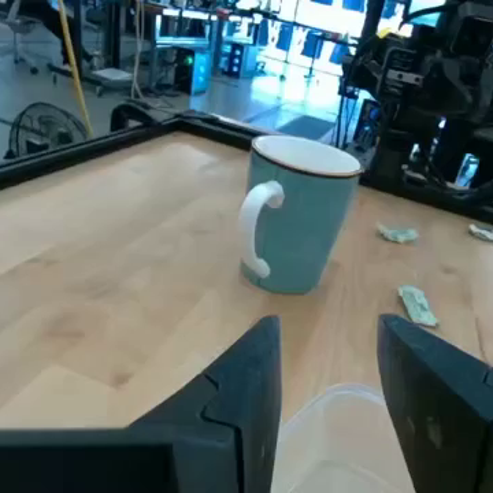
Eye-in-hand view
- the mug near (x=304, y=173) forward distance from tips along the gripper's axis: 23.6 cm
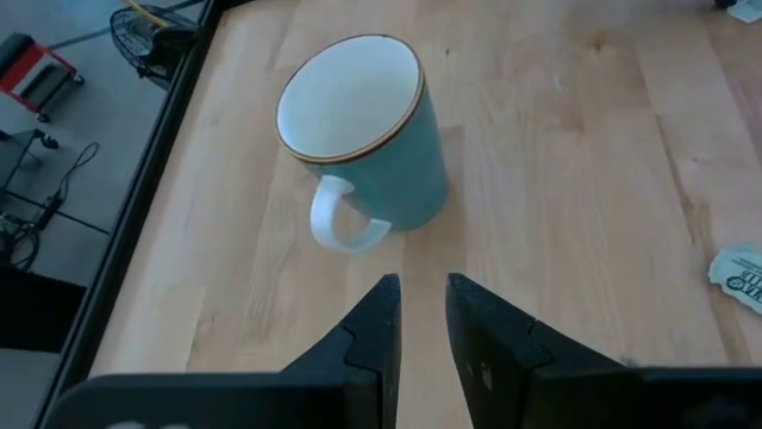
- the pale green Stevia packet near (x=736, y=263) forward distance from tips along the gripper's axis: 10.3 cm
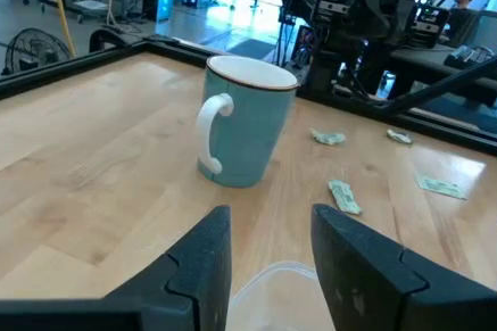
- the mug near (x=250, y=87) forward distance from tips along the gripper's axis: 23.7 cm
